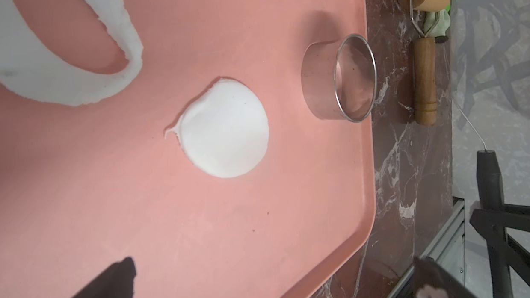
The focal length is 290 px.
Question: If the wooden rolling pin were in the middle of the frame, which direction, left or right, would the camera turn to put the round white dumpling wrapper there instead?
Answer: left

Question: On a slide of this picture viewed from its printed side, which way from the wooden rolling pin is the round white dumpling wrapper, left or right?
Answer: left

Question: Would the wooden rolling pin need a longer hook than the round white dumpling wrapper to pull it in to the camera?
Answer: yes

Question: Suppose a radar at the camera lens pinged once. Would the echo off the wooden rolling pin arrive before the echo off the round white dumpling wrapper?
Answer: no

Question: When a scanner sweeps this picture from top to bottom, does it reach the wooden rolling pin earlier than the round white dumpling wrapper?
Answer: yes

